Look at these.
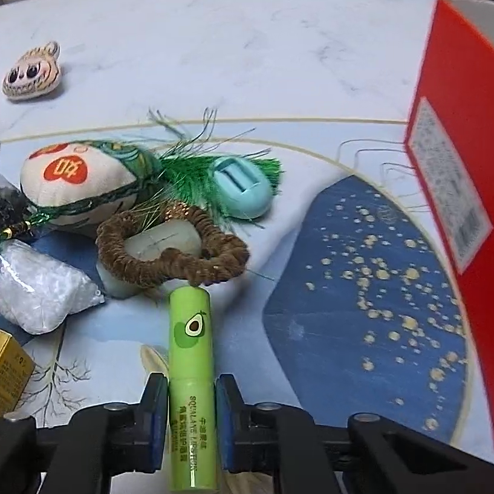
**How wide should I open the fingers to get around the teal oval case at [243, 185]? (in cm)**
3.2 centimetres.

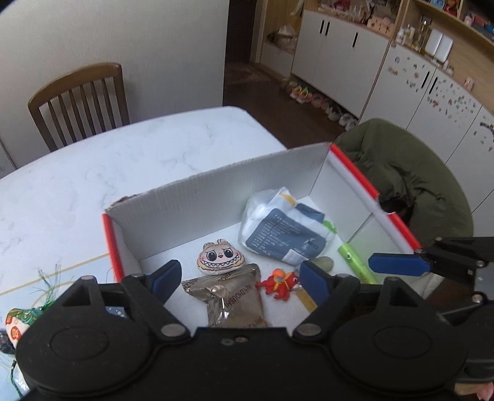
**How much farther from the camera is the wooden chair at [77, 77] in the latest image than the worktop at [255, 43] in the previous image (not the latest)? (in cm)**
29.0 centimetres.

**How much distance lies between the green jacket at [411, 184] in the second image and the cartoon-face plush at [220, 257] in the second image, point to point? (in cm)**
58.1 centimetres.

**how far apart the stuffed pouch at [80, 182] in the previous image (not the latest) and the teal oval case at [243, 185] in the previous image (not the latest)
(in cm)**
8.5 centimetres.

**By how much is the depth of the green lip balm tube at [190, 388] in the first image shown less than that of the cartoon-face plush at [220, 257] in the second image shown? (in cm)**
11.6 centimetres.

